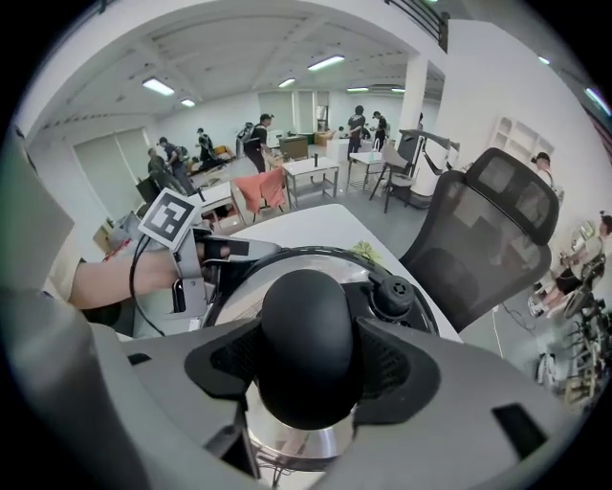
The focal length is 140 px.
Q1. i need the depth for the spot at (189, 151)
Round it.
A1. approximately 3.6 meters

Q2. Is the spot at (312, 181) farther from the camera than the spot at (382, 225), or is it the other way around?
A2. the spot at (312, 181)

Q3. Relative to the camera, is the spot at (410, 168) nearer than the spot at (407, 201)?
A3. yes

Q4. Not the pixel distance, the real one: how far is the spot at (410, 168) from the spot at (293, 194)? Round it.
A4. approximately 1.7 meters

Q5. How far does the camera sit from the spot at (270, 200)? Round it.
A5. approximately 2.0 meters

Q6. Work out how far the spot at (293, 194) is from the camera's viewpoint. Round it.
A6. approximately 2.0 meters

